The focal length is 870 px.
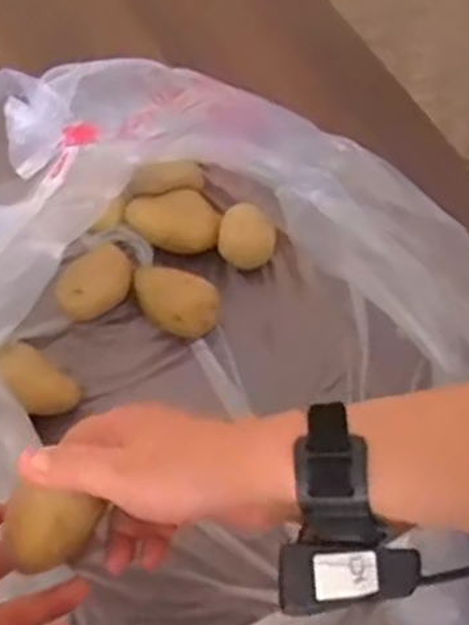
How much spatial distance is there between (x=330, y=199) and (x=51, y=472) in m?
0.30

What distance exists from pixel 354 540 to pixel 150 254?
38.6 centimetres

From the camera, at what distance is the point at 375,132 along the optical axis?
87.0 centimetres

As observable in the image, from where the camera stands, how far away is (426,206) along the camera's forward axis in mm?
713

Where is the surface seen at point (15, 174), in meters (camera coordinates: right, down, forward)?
(-0.168, -0.106, 0.659)

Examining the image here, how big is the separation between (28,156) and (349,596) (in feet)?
1.27

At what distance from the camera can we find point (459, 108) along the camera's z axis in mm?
1167

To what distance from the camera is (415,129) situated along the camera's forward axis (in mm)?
853

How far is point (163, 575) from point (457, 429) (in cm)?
29.7

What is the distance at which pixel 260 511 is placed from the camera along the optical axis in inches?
18.04

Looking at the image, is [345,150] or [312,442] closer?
[312,442]

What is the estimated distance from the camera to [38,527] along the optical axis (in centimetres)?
48.6

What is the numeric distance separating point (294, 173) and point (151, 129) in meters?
0.12

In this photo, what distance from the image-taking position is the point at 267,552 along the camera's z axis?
64.7 centimetres

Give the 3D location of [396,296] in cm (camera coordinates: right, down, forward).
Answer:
(11.7, -1.2, 62.7)

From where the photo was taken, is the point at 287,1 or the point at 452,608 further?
the point at 287,1

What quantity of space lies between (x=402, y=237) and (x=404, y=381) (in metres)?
0.12

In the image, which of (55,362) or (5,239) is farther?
(55,362)

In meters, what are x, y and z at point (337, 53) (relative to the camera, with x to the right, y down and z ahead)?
(0.106, -0.268, 0.873)

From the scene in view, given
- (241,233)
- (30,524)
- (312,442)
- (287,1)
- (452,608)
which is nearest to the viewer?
(312,442)

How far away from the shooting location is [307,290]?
746 millimetres

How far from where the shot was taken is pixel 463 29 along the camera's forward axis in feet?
4.15

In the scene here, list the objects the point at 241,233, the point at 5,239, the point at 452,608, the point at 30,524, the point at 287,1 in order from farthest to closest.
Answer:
1. the point at 287,1
2. the point at 241,233
3. the point at 5,239
4. the point at 452,608
5. the point at 30,524
